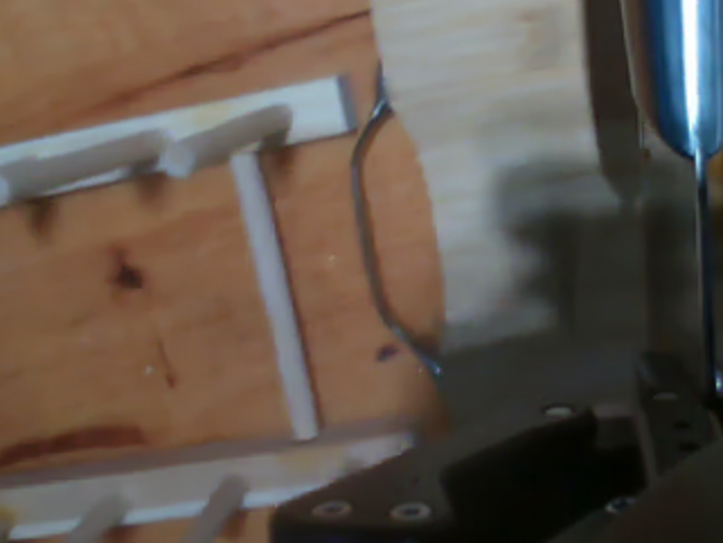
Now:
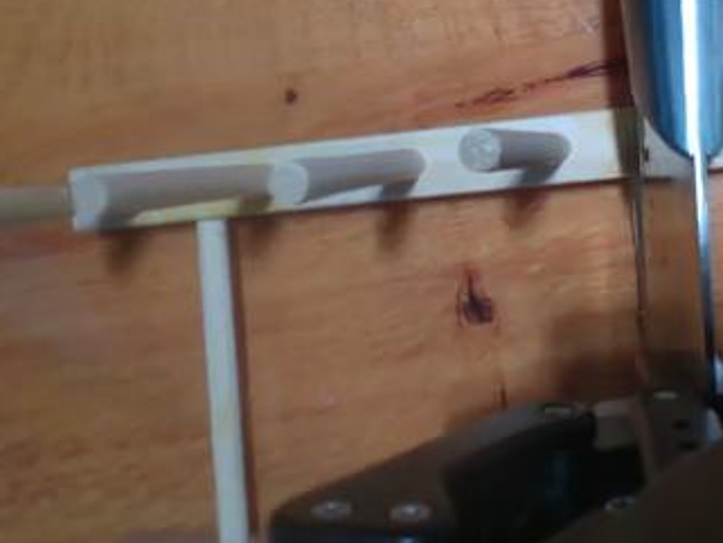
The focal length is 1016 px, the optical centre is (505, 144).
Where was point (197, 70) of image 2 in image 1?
out of view
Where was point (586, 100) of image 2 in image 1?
[199, 94]
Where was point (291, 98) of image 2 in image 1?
out of view
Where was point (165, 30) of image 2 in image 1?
out of view
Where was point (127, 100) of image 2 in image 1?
out of view
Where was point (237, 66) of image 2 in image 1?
out of view
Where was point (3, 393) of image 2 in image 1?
out of view
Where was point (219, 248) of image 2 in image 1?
out of view
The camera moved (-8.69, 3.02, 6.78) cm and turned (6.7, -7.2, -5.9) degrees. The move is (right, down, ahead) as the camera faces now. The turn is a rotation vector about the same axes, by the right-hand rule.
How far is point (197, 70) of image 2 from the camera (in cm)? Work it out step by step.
Same point in image 1: out of view, so can't triangulate
Estimated depth: about 32.4 cm
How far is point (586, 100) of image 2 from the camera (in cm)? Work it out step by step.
Same point in image 1: (199, 94)
Lens distortion: small
Without the rotation = (199, 94) rotated by (-6.7, 7.2, 5.9) degrees = (334, 189)
Parallax in x = 334 - 586 = -252 px
Pixels from centre = 334 - 505 = -171 px
Depth = (focal length * move right - pixels from centre * move ahead) / parallax = (1016 * (-8.69) - (-171) * 6.78) / (-252) = (-8829.04 - (-1159.38)) / (-252) = -7669.66 / (-252) = 30.4 cm
